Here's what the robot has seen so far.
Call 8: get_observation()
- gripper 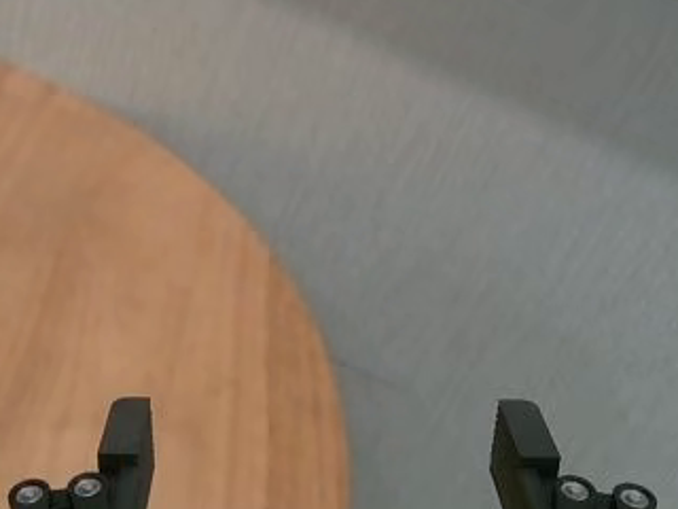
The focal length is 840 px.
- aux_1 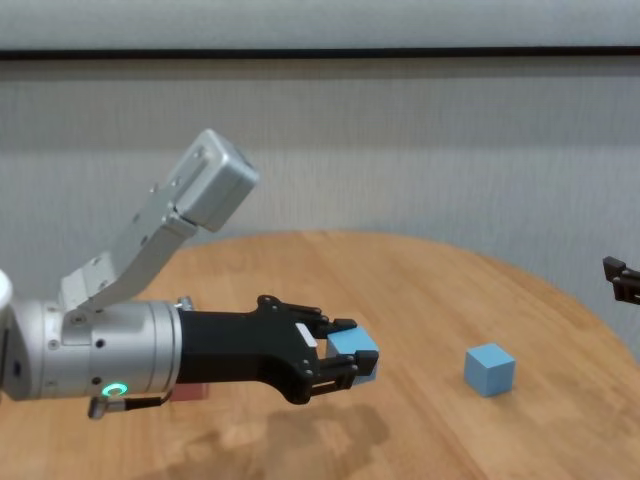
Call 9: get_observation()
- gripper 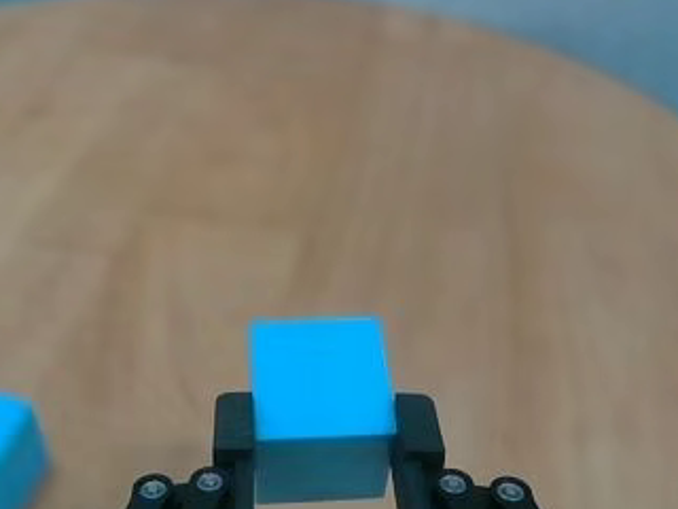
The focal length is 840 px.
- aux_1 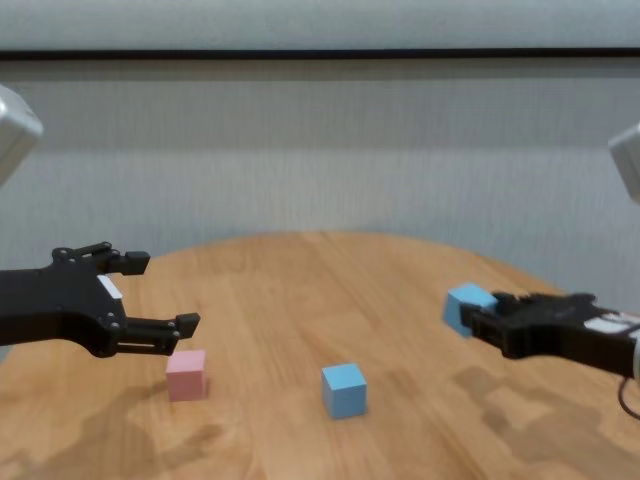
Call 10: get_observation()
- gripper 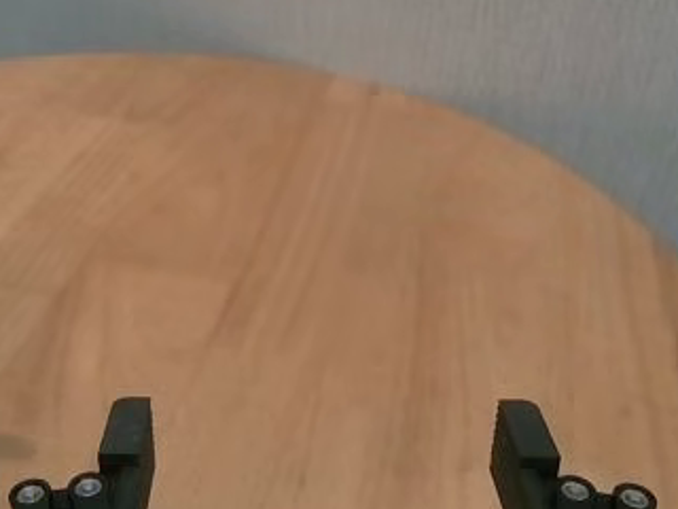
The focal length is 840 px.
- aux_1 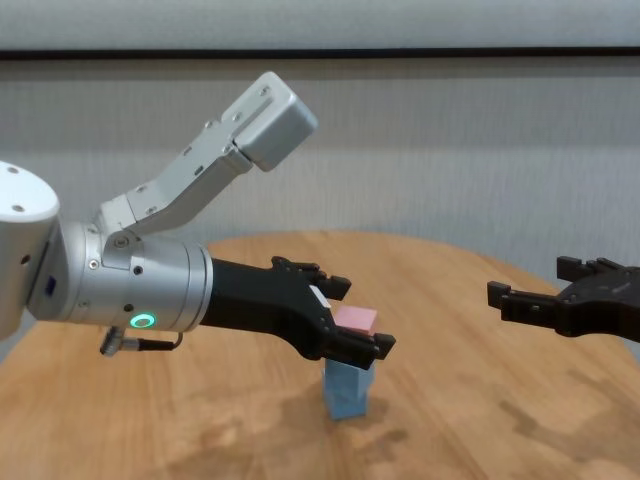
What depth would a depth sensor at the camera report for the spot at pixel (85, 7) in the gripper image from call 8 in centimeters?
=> Seen from the camera, the spot at pixel (85, 7) in the gripper image from call 8 lies at a depth of 55 cm.
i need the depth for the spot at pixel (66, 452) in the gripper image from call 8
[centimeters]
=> From where the picture was taken, the spot at pixel (66, 452) in the gripper image from call 8 is about 32 cm away.
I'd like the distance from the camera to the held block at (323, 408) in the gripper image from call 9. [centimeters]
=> The distance between the lens and the held block at (323, 408) in the gripper image from call 9 is 16 cm.
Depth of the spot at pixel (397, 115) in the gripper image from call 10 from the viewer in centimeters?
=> The image puts the spot at pixel (397, 115) in the gripper image from call 10 at a depth of 54 cm.
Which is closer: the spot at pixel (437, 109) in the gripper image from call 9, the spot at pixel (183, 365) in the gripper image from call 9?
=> Weighing the spot at pixel (437, 109) in the gripper image from call 9 against the spot at pixel (183, 365) in the gripper image from call 9 for camera distance, the nearer is the spot at pixel (183, 365) in the gripper image from call 9.
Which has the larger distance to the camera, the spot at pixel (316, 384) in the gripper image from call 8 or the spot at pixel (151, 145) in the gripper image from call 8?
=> Comparing the spot at pixel (316, 384) in the gripper image from call 8 with the spot at pixel (151, 145) in the gripper image from call 8, the object at greater depth is the spot at pixel (151, 145) in the gripper image from call 8.
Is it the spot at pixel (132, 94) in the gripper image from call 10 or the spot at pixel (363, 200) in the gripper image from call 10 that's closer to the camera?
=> Comparing the spot at pixel (132, 94) in the gripper image from call 10 with the spot at pixel (363, 200) in the gripper image from call 10, the nearer to the camera is the spot at pixel (363, 200) in the gripper image from call 10.
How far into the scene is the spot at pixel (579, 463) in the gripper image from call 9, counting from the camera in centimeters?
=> The estimated depth of the spot at pixel (579, 463) in the gripper image from call 9 from the camera is 28 cm.
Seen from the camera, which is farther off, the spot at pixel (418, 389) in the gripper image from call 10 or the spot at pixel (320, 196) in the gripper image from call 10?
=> Of the spot at pixel (418, 389) in the gripper image from call 10 and the spot at pixel (320, 196) in the gripper image from call 10, the more remote from the camera is the spot at pixel (320, 196) in the gripper image from call 10.
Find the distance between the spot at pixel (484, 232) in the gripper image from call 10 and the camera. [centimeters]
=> Seen from the camera, the spot at pixel (484, 232) in the gripper image from call 10 lies at a depth of 44 cm.
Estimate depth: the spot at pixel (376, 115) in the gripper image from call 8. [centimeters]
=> Relative to the camera, the spot at pixel (376, 115) in the gripper image from call 8 sits at a depth of 54 cm.
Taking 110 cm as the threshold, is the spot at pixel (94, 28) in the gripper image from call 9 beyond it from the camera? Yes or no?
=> No.
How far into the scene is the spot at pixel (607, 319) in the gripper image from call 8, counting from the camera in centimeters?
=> Looking through the camera, the spot at pixel (607, 319) in the gripper image from call 8 is about 58 cm away.
